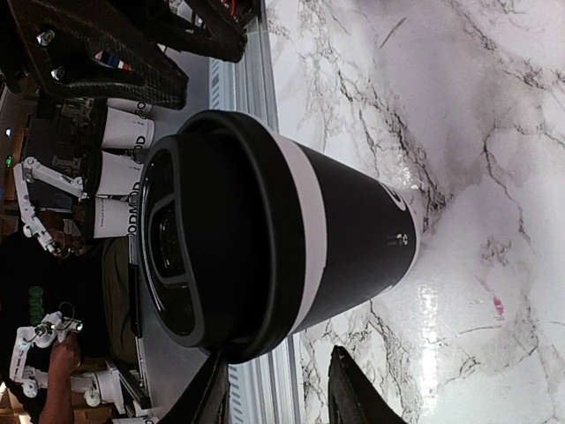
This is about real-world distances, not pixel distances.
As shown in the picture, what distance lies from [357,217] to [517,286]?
0.094 m

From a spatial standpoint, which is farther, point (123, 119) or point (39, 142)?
point (39, 142)

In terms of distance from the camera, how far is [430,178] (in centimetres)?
15.1

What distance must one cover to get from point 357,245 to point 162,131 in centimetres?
50.0

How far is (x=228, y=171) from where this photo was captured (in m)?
0.078

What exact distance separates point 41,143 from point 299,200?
3359 mm

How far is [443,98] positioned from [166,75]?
143mm

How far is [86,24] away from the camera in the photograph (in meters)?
0.071

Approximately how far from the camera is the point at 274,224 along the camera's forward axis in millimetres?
72

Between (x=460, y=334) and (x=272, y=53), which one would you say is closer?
(x=460, y=334)

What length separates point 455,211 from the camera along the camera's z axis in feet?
0.455

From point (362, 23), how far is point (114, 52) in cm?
18.2

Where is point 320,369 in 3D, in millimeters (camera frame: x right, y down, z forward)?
(33, 116, 199)

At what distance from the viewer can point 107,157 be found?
1.595 ft

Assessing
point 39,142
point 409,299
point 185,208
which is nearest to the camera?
point 185,208

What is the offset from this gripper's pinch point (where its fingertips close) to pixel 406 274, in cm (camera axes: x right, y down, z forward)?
(7.3, -1.6, 6.5)

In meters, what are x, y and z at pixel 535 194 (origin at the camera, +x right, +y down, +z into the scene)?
(0.122, -0.007, 0.106)

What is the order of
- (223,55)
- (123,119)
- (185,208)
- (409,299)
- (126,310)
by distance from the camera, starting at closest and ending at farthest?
(185,208) → (223,55) → (409,299) → (123,119) → (126,310)

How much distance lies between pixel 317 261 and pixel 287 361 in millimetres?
185

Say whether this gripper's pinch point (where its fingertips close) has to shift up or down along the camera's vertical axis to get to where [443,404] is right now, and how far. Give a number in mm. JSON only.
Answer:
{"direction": "down", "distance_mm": 56}

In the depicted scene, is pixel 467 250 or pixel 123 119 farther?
pixel 123 119

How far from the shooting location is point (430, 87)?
0.151m

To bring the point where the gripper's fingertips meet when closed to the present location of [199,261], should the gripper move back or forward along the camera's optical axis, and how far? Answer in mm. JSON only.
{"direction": "back", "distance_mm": 24}

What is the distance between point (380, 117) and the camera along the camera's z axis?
0.586ft

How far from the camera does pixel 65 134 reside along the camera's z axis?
100.89 inches

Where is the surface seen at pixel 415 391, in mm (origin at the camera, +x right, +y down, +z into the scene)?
(81, 105, 142)

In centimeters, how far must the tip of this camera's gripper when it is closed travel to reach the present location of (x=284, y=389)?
16.9
